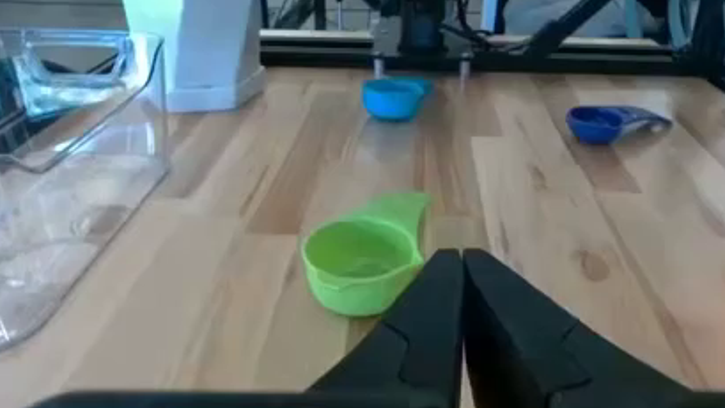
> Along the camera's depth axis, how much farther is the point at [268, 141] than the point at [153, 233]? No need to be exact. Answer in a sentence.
The depth offset of the point at [268, 141] relative to the point at [153, 233] is 13 centimeters.
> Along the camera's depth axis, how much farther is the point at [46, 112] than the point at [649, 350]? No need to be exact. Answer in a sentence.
The depth offset of the point at [46, 112] relative to the point at [649, 350] is 25 centimeters.
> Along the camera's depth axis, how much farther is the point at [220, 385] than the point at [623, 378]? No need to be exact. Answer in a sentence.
The depth offset of the point at [220, 385] relative to the point at [623, 378] is 24 centimeters.
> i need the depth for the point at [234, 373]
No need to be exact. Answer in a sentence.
The range from the camera to the point at [234, 373] is 30 centimeters.
